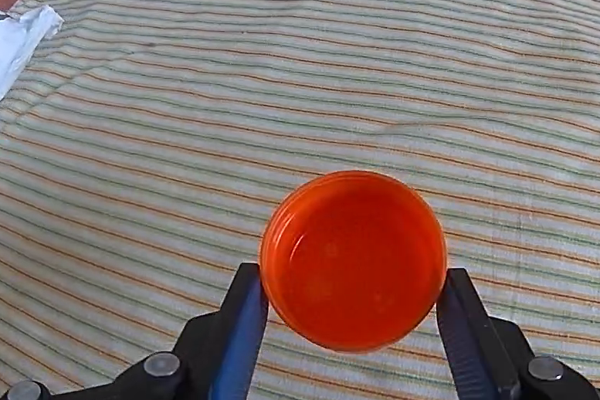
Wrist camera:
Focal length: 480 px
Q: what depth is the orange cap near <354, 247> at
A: That's 4.8 inches.
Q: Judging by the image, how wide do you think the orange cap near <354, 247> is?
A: It measures about 1.8 inches.
